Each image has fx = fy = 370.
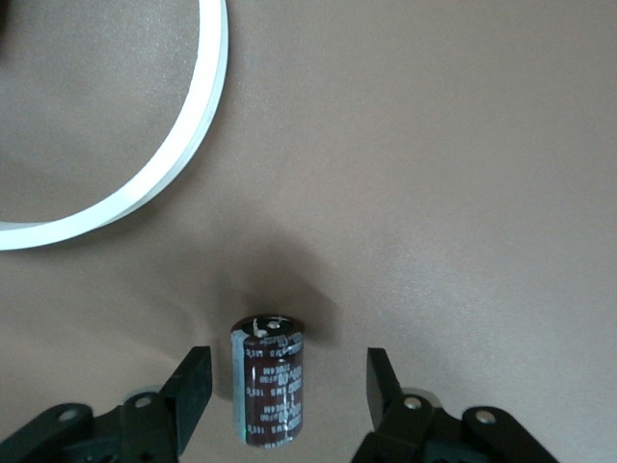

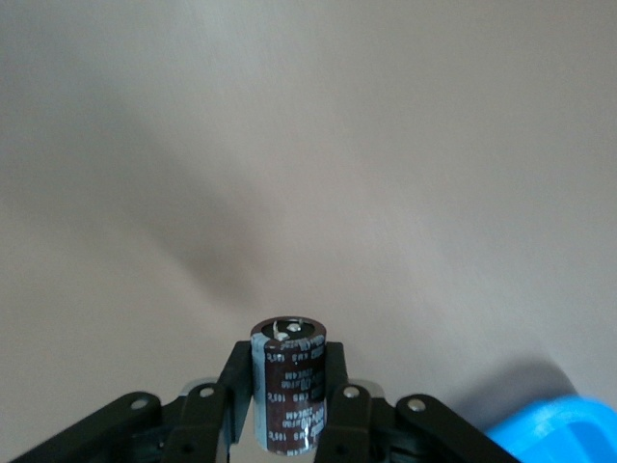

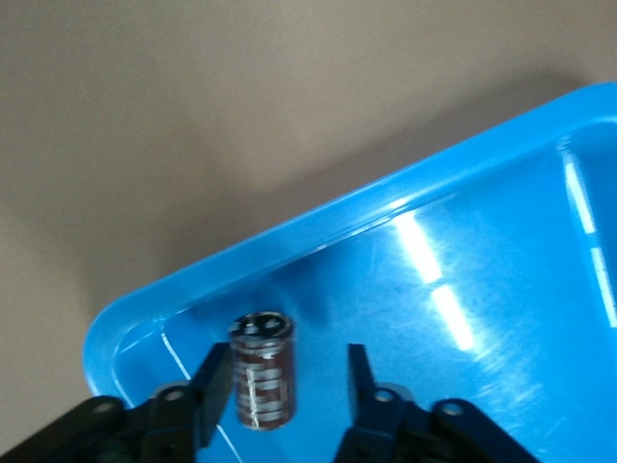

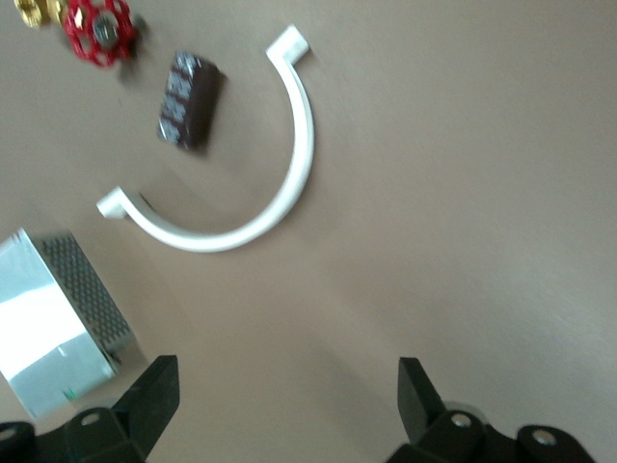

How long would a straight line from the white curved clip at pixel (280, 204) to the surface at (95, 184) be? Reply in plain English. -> The direct distance between the white curved clip at pixel (280, 204) and the surface at (95, 184) works out to 6.5 inches.
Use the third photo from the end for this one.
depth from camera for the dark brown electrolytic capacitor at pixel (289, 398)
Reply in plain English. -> The camera sees the dark brown electrolytic capacitor at pixel (289, 398) at a depth of 5.3 inches.
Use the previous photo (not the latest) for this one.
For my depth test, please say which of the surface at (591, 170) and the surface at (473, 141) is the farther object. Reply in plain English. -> Of the surface at (591, 170) and the surface at (473, 141), the one farther from the camera is the surface at (591, 170).
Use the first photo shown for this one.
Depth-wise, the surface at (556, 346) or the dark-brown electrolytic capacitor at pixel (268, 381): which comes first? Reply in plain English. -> Comparing the surface at (556, 346) and the dark-brown electrolytic capacitor at pixel (268, 381), the smaller distance from the camera belongs to the dark-brown electrolytic capacitor at pixel (268, 381).
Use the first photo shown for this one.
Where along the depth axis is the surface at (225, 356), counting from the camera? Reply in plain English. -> The camera sees the surface at (225, 356) at a depth of 6.7 inches.
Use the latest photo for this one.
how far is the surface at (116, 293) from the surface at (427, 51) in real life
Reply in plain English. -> In the real scene, the surface at (427, 51) and the surface at (116, 293) are separated by 12.2 inches, point to point.
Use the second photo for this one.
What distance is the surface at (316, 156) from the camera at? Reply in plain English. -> The distance between the lens and the surface at (316, 156) is 8.8 inches.
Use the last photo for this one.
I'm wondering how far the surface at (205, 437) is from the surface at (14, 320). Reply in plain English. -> The surface at (14, 320) and the surface at (205, 437) sit about 7.3 inches from each other.
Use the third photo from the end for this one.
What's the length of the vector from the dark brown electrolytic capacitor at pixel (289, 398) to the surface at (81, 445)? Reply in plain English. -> The Euclidean distance from the dark brown electrolytic capacitor at pixel (289, 398) to the surface at (81, 445) measures 2.6 inches.
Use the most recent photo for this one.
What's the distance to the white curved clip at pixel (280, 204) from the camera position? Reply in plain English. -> The picture puts the white curved clip at pixel (280, 204) at a depth of 10.3 inches.
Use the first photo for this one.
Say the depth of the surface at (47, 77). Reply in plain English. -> Seen from the camera, the surface at (47, 77) lies at a depth of 5.6 inches.
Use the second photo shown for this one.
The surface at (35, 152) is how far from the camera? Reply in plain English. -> Relative to the camera, the surface at (35, 152) sits at a depth of 8.5 inches.
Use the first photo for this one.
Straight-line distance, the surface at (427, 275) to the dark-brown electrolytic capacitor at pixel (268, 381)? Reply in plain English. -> The Euclidean distance from the surface at (427, 275) to the dark-brown electrolytic capacitor at pixel (268, 381) measures 3.4 inches.
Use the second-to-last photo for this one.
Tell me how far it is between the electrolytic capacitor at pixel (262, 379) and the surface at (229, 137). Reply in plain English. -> Measured point to point, the electrolytic capacitor at pixel (262, 379) and the surface at (229, 137) are 4.1 inches apart.
